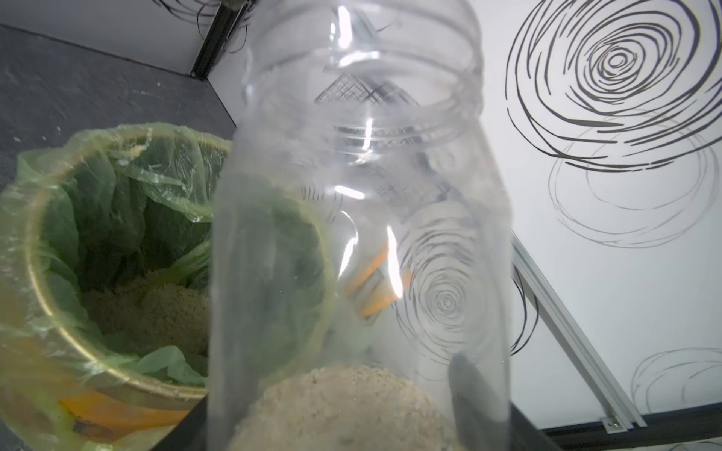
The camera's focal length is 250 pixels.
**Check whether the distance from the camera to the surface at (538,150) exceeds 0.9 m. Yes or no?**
no

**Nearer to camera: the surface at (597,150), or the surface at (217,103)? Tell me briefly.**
The surface at (597,150), by the look of it.

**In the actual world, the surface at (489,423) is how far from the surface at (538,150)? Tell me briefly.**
0.518 m or so.

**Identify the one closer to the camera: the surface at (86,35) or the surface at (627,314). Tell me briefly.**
The surface at (627,314) is nearer the lens.

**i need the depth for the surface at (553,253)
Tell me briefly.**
It's 0.476 m away.

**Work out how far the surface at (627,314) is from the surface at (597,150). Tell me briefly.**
That's roughly 0.276 m.

